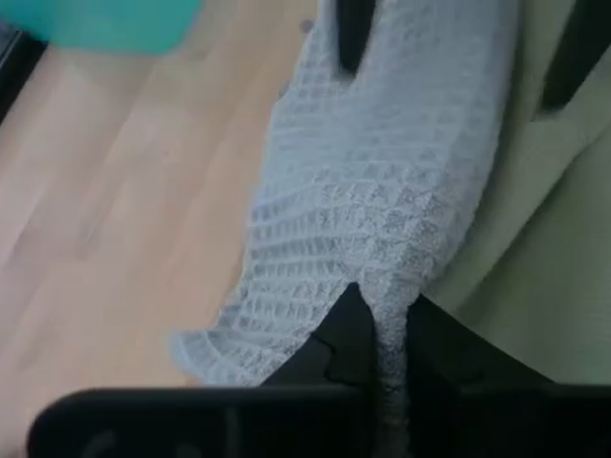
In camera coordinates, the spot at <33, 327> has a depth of 259 mm.
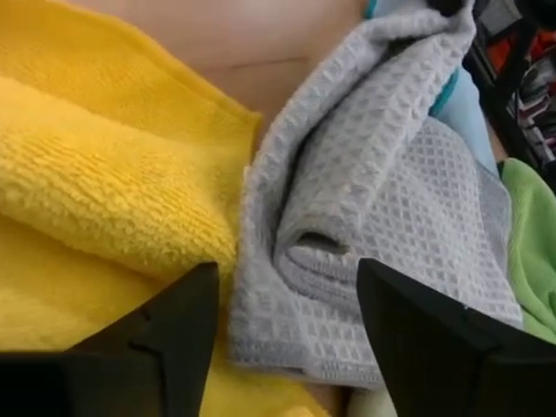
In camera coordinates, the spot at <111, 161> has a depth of 94 mm.
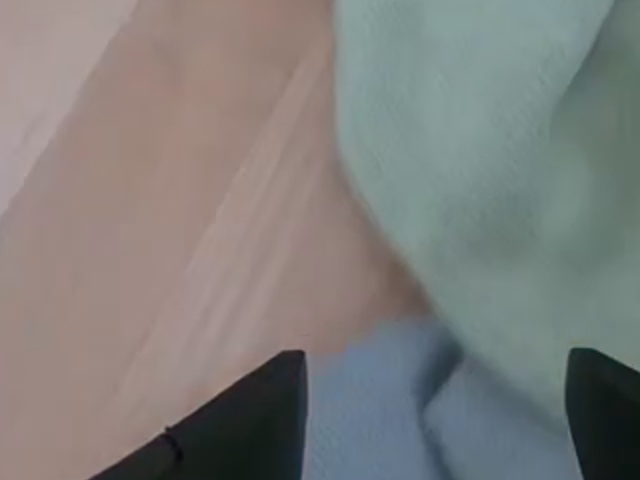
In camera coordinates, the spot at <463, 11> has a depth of 155 mm.
